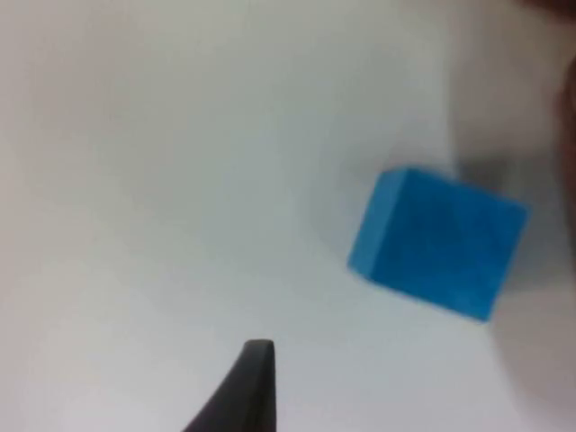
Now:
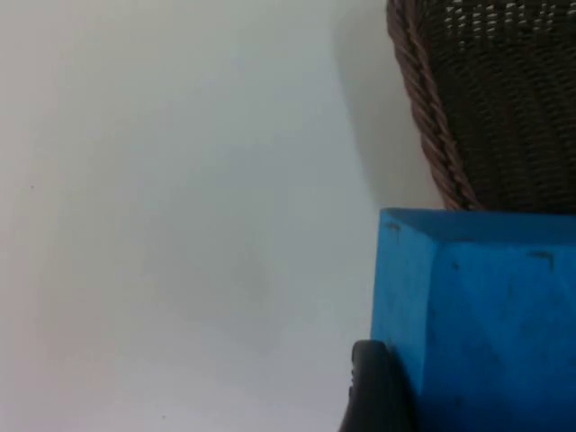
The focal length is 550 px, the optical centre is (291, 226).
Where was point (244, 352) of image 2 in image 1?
[199, 160]
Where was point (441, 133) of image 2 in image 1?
out of view
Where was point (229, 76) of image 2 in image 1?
out of view
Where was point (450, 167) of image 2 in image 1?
out of view
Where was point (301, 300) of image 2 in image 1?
[275, 88]
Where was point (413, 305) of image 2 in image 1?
on the gripper
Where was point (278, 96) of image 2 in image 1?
out of view
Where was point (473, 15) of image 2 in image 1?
out of view
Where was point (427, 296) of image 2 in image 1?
on the gripper
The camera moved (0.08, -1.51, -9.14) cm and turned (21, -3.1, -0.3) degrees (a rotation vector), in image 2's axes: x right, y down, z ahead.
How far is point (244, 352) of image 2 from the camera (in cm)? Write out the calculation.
Same point in image 1: (199, 160)
Lens distortion: small
Without the rotation = (199, 160) rotated by (-21, 3.1, 0.3) degrees = (228, 364)
Disparity in x = 228 − 244 = -16 px
Pixels from centre = 228 − 291 = -63 px
Depth = (focal length × move right − pixels from centre × move ahead) / disparity = (550 × 0.08 − (-63) × (-9.14)) / (-16) = (44 − 575.82) / (-16) = -531.82 / (-16) = 33.2 cm
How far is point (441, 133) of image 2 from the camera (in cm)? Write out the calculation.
Same point in image 1: out of view, so can't triangulate
Estimated depth ≈ 30.4 cm
